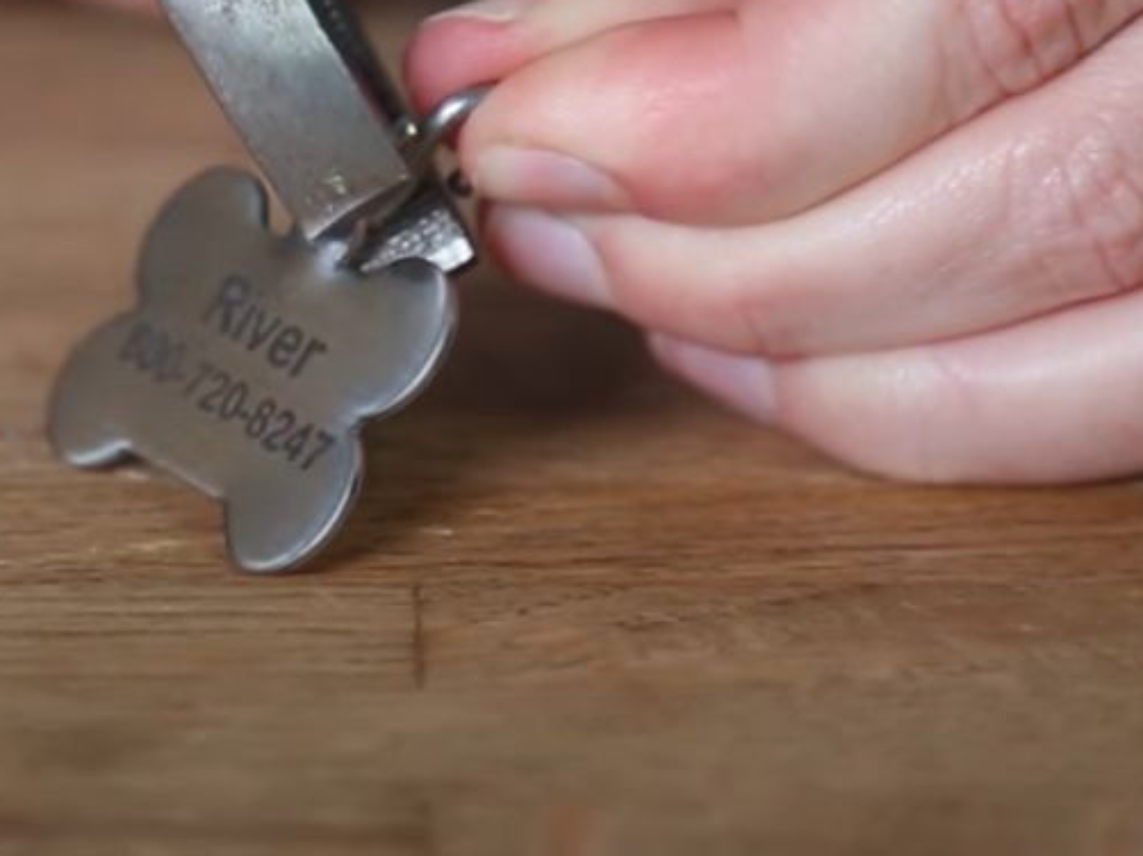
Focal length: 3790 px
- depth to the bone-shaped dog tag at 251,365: 0.31 meters
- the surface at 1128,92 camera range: 0.30 meters
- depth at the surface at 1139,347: 0.31 meters
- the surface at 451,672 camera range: 0.29 meters
